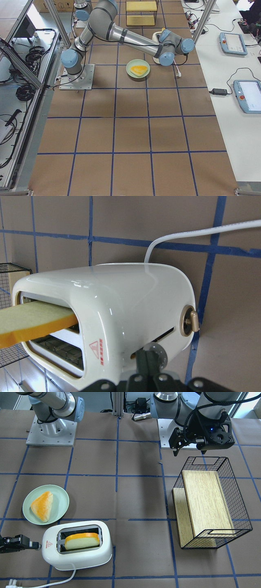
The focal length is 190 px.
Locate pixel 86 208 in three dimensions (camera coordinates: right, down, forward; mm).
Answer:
(-92, -167, 375)

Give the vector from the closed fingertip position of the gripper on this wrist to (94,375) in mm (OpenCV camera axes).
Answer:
(-46, 17, 15)

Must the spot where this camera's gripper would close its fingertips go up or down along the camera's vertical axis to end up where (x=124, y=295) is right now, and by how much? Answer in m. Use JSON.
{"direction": "up", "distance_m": 0.058}

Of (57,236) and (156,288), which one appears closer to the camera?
(156,288)

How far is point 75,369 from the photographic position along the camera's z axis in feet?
0.68

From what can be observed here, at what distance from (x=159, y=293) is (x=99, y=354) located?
3.36 inches

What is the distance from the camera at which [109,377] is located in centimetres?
16.1

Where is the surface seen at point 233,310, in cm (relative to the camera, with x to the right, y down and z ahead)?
(12.7, 2.3, 23.8)

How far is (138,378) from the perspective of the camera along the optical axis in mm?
112

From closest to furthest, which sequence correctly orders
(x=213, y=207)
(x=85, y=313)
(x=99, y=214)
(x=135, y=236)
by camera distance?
(x=85, y=313) → (x=213, y=207) → (x=135, y=236) → (x=99, y=214)

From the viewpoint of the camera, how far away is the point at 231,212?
0.22 meters

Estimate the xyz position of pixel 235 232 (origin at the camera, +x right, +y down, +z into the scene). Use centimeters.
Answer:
(12.0, -7.1, 22.1)

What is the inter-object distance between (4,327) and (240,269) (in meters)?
0.26

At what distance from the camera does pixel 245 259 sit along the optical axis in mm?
219

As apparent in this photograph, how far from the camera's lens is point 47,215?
47.0 centimetres

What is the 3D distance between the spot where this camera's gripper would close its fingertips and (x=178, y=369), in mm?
171

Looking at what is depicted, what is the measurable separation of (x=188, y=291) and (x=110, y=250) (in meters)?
0.18

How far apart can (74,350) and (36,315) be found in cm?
6.3

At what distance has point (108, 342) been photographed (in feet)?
0.50

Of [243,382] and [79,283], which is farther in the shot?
[243,382]

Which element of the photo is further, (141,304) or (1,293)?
(1,293)

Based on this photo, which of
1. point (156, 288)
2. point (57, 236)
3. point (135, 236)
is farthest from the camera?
point (57, 236)

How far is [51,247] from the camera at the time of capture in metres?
0.48

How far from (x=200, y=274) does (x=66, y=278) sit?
171mm

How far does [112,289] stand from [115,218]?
0.21 m

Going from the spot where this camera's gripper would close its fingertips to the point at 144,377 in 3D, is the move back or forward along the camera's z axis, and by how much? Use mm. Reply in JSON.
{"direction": "back", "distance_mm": 47}

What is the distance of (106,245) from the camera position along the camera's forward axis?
0.36 m
